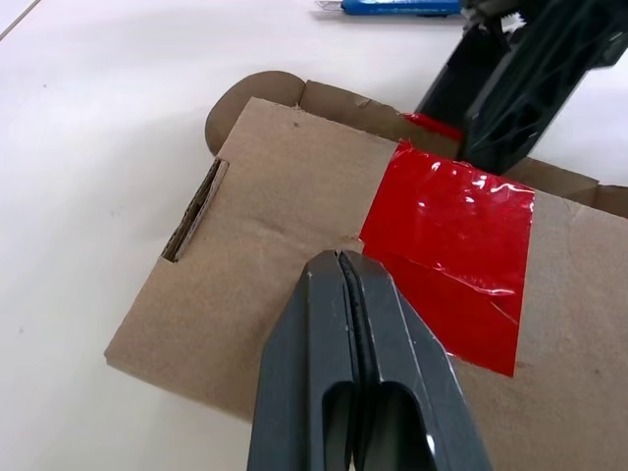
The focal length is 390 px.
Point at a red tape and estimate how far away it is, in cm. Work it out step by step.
Pixel: (447, 225)
Edge pixels: (364, 224), (523, 283)
Size in pixels = √((523 - 364)² + (283 - 224)²) = 170 px
Actual size ≈ 4.6 cm
Depth = focal length · actual size / size in pixels = 390 · 4.6 / 170 = 10.6 cm
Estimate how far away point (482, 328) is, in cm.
9.9
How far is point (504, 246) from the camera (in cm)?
10.9
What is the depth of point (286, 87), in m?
0.17
